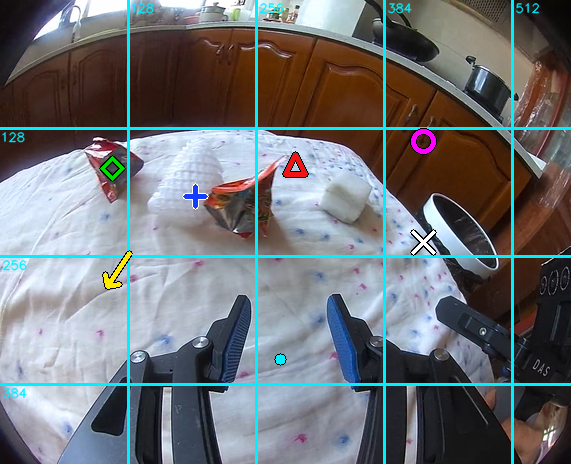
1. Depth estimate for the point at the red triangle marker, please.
357 mm
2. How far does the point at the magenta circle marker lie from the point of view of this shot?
631 mm
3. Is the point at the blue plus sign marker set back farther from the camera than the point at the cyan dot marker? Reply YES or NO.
YES
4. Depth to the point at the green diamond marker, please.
184 mm
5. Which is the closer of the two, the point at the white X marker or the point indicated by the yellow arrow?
the point indicated by the yellow arrow
